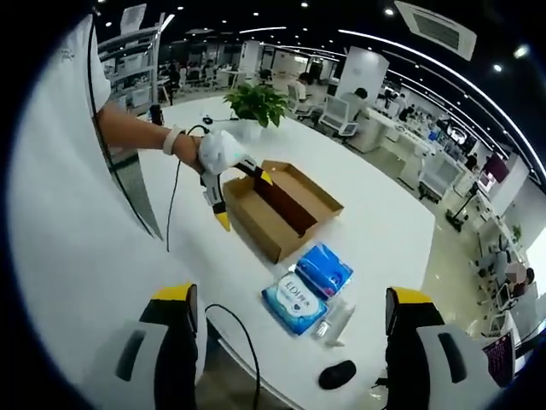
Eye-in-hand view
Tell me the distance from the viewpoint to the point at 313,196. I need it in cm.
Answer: The depth is 67.5 cm.
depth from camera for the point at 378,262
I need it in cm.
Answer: Approximately 55.7 cm.
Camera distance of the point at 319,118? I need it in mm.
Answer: The depth is 2799 mm.
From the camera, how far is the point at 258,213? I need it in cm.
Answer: Roughly 61.1 cm from the viewpoint.
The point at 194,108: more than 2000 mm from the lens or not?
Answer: no
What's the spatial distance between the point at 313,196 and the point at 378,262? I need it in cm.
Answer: Best guess: 34.8 cm.
